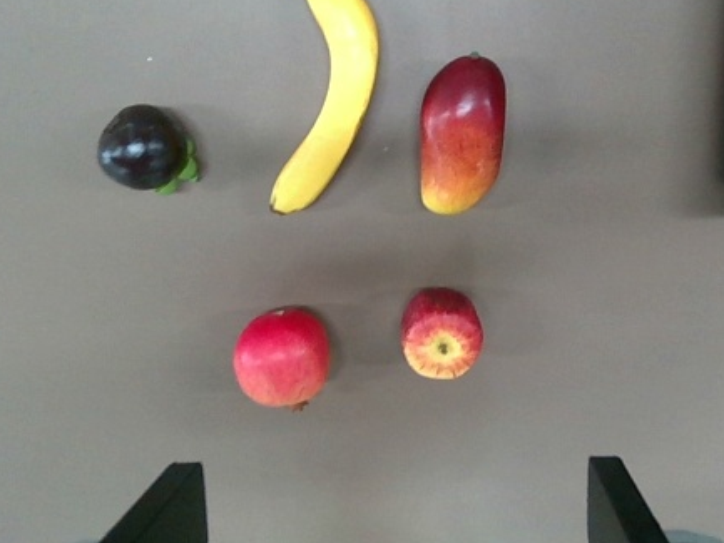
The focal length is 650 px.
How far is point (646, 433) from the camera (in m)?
0.625
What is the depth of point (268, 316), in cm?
53.4
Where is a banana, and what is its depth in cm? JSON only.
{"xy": [341, 12], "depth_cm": 45.8}
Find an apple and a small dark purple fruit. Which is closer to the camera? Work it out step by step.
Apple: at (442, 334), depth: about 50.5 cm
Small dark purple fruit: at (144, 147), depth: about 45.8 cm
Depths: 45.8 < 50.5
Closer: small dark purple fruit
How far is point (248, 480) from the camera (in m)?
0.615
